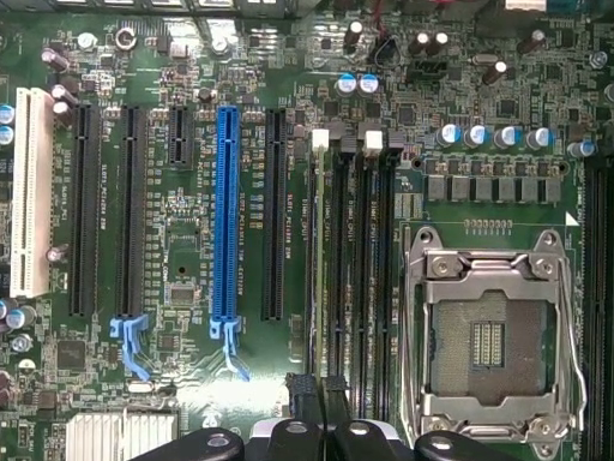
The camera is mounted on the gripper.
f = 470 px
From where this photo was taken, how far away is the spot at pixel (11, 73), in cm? I'd say 20.0 cm.
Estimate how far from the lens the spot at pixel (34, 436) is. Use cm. About 20.4 cm from the camera.
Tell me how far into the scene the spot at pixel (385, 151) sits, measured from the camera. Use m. That's 0.197 m.
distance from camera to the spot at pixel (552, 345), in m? Its depth is about 0.214 m.
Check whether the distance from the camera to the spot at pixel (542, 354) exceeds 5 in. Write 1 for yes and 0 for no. 1
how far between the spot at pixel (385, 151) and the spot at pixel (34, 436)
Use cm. Around 19.5 cm.
